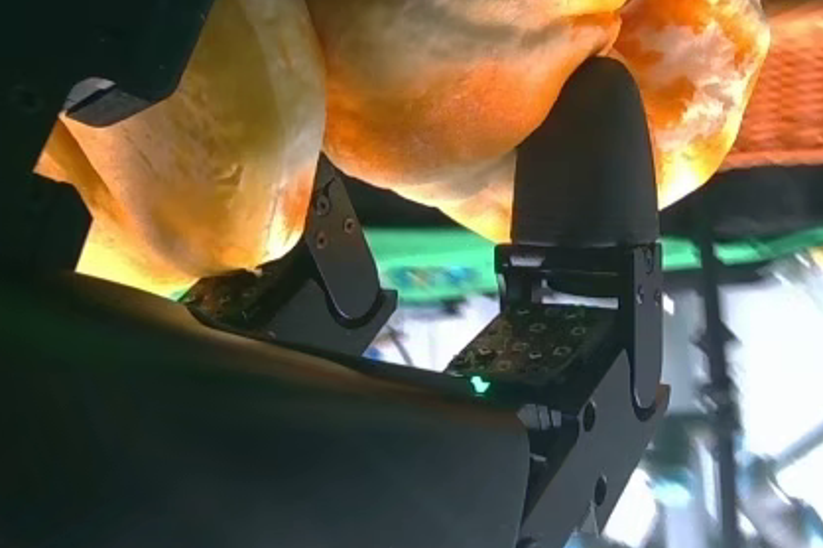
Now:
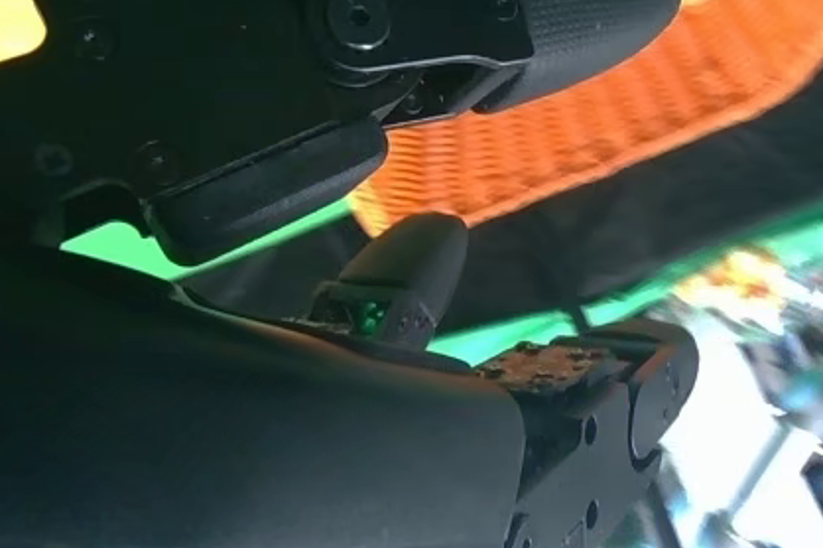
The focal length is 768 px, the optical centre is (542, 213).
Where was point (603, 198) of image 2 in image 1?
hidden
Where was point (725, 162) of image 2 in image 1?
out of view
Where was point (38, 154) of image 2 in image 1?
on the gripper
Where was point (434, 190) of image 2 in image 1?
hidden
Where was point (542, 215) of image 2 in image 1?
hidden
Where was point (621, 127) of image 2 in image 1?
out of view
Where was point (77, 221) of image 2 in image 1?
on the gripper
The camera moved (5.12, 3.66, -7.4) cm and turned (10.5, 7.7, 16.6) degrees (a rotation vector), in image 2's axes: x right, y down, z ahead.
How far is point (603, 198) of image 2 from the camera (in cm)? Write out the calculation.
Same point in image 1: hidden, so can't triangulate
Depth by eye ≈ 99.2 cm
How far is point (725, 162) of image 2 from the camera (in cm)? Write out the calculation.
Same point in image 1: out of view, so can't triangulate
Depth by eye ≈ 100.7 cm
